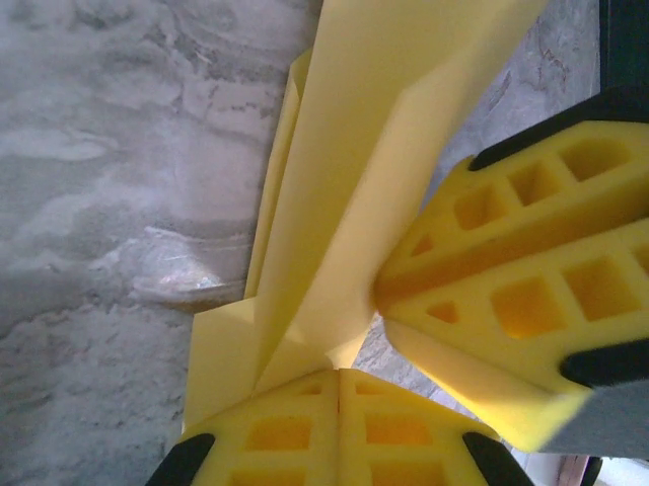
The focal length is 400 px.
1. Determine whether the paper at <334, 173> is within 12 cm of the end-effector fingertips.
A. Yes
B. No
A
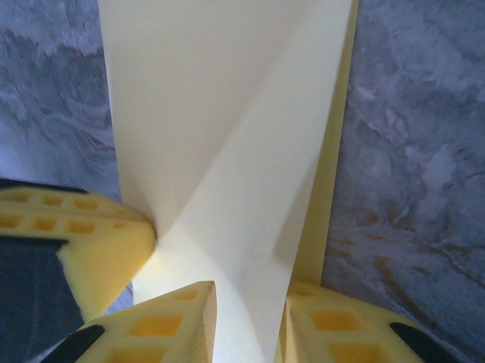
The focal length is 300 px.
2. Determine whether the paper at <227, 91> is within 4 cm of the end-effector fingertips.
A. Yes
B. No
B
